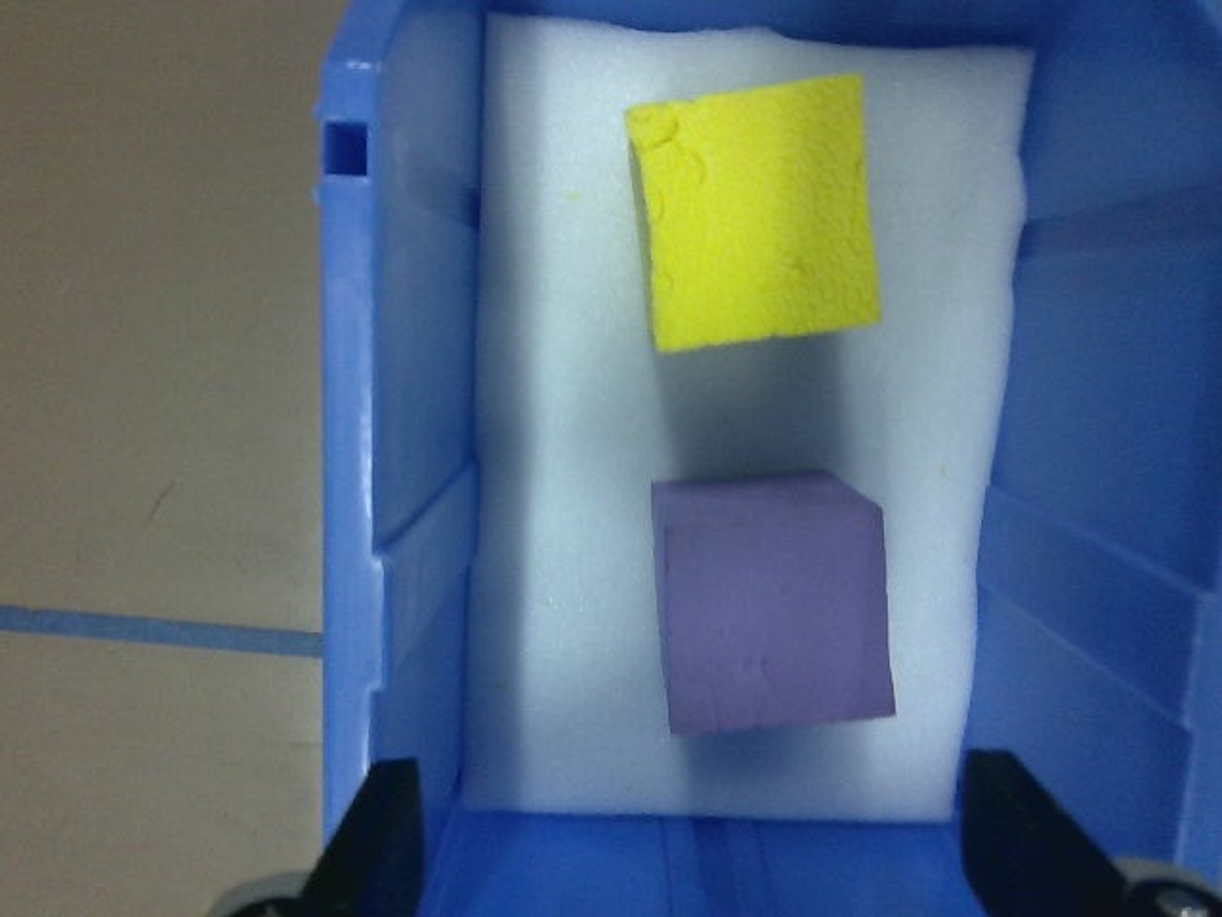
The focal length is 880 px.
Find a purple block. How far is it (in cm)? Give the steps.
Location: (774, 602)
Opposite edges: (659, 611), (886, 593)
Apparent size = √((886 - 659)² + (611 - 593)²) = 228 px
Physical size ≈ 6.0 cm
Depth = focal length · physical size / apparent size = 880 · 6.0 / 228 = 23.2 cm
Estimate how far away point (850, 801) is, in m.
0.304
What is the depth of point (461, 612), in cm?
28.3
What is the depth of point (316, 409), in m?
0.321
